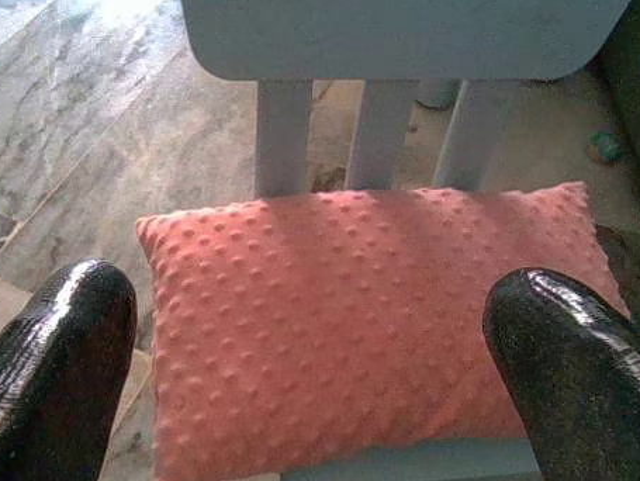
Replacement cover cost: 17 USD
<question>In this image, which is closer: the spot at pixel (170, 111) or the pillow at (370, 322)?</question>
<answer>The pillow at (370, 322)</answer>
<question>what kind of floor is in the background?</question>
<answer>Marbled stone-look tile.</answer>
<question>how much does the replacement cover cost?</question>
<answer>17 USD</answer>
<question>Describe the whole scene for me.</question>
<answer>A pinkish-orange cushion with a raised dot texture lies on a grey-blue chair with a slatted back. Two shiny black gripper fingers reach in from the left and right lower edges. The floor around the chair has a marbled, tiled look with bright light at the upper left.</answer>
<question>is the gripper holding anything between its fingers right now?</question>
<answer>No, nothing is gripped.</answer>
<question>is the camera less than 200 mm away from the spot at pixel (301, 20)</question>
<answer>No</answer>
